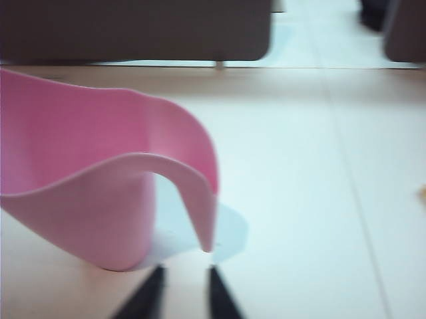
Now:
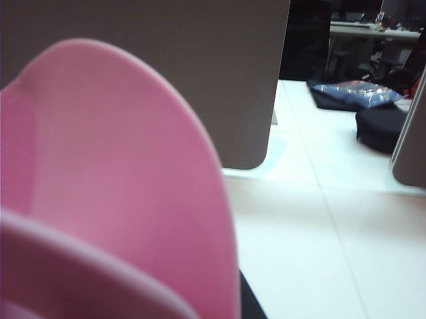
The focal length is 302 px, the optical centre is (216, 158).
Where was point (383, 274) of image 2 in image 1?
[363, 130]
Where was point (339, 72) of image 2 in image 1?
out of view
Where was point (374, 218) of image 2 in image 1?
[364, 91]
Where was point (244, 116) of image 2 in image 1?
[252, 12]
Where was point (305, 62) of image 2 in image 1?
out of view
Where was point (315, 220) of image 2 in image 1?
[315, 97]
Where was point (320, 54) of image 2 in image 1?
out of view
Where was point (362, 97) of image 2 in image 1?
out of view
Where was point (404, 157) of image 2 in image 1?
[394, 35]
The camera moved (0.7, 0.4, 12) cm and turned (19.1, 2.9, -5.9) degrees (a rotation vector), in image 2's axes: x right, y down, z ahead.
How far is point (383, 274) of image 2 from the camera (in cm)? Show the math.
Match in image 1: (363, 130)
Lens distortion: small
Without the rotation = (363, 130) rotated by (-19.1, -2.9, 5.9) degrees = (346, 246)
Parallax in x = 346 - 383 = -37 px
Pixels from centre = 346 - 216 = 130 px
Depth = (focal length * move right - pixels from centre * move ahead) / parallax = (302 * 0.7 - 130 * 12) / (-37) = (211.4 - 1560) / (-37) = -1348.6 / (-37) = 36.4 cm
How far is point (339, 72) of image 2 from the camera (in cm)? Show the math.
Match in image 1: out of view, so can't triangulate
Depth by eye ≈ 267.2 cm
